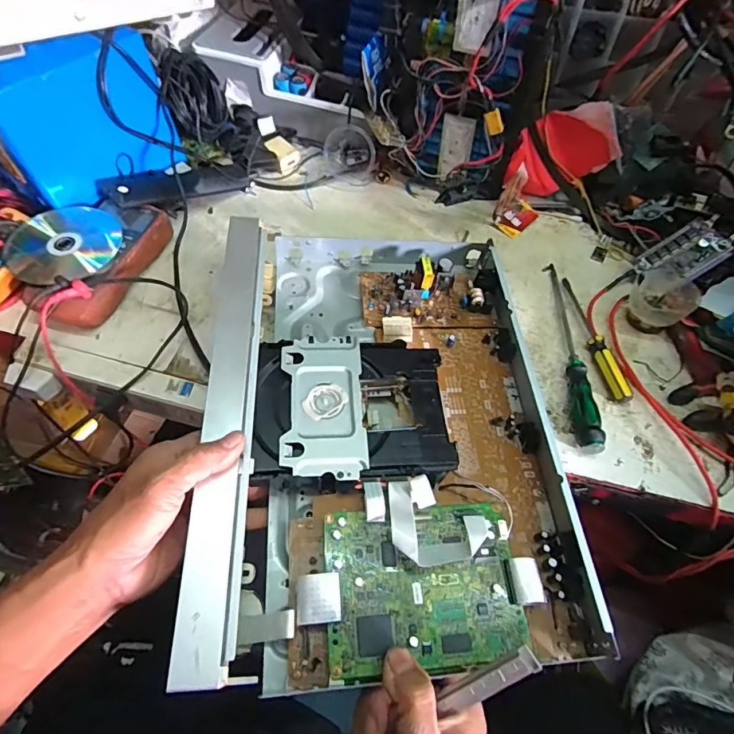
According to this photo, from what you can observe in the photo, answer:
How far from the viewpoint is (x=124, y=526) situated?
30.2 cm

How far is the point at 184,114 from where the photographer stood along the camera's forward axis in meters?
0.606

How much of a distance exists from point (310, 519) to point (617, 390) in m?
0.326

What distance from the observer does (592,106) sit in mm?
559

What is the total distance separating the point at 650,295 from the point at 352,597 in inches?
18.08

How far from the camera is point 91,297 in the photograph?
19.27 inches

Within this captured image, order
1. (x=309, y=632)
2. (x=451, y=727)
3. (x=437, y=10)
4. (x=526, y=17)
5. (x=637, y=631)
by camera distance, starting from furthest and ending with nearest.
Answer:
(x=637, y=631) > (x=437, y=10) > (x=526, y=17) > (x=309, y=632) > (x=451, y=727)

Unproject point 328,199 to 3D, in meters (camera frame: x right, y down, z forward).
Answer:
(-0.051, -0.222, 0.631)

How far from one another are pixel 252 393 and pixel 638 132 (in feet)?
1.924

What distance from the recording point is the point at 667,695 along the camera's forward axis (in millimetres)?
456

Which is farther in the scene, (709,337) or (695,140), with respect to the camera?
(695,140)

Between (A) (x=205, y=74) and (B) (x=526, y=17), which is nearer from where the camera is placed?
(B) (x=526, y=17)

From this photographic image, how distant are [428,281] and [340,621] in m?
0.330

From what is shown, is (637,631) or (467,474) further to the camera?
(637,631)

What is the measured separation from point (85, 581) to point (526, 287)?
0.509 m

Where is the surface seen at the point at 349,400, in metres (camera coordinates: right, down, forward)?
(-0.015, 0.030, 0.396)

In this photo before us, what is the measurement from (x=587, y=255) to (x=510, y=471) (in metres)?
0.328

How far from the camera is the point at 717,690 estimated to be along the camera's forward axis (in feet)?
1.470

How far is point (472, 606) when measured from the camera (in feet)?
1.079

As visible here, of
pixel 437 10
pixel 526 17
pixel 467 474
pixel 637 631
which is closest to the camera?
pixel 467 474

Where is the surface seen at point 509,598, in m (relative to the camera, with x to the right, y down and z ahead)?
(0.107, 0.174, 0.333)

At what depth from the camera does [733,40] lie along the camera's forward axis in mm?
531

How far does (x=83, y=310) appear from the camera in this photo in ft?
1.591
